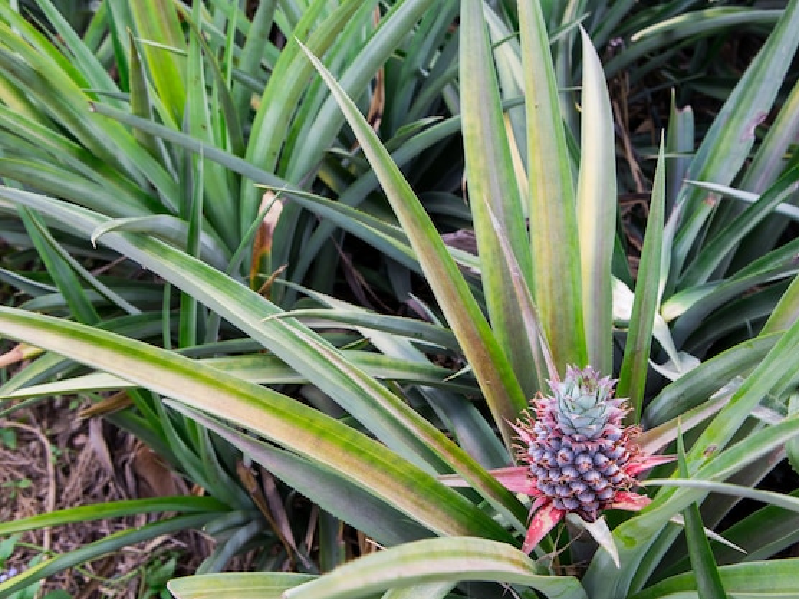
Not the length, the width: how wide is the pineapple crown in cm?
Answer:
6.0 cm
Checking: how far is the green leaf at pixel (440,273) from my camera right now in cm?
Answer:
122.9 cm
